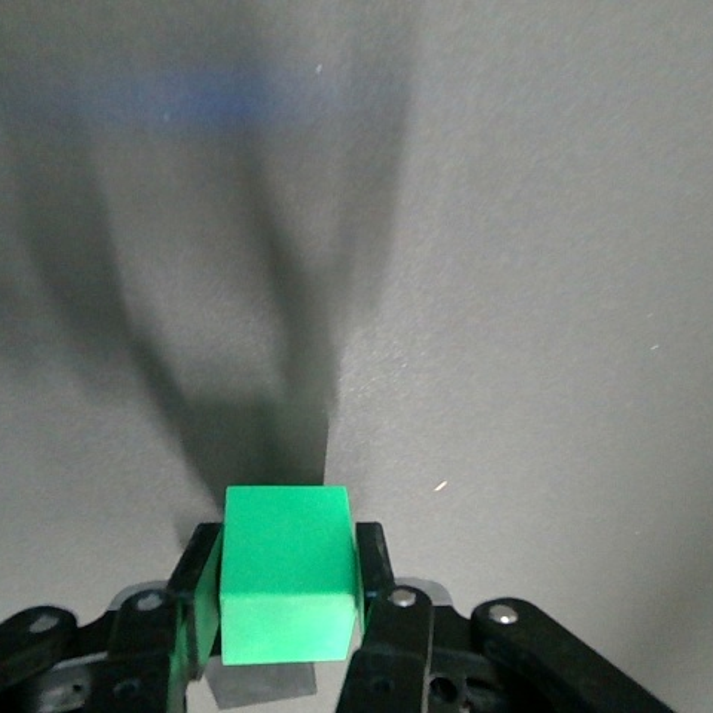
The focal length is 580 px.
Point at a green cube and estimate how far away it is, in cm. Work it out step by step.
Position in the image: (287, 572)
Endpoints: (289, 486), (289, 661)
Apparent size = 661 - 486 = 175 px
Actual size ≈ 4.5 cm
Distance from the camera = focal length * actual size / apparent size = 580 * 4.5 / 175 = 14.9 cm
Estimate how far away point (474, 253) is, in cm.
14.8
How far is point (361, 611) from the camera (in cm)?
13.3
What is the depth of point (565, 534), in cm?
21.9
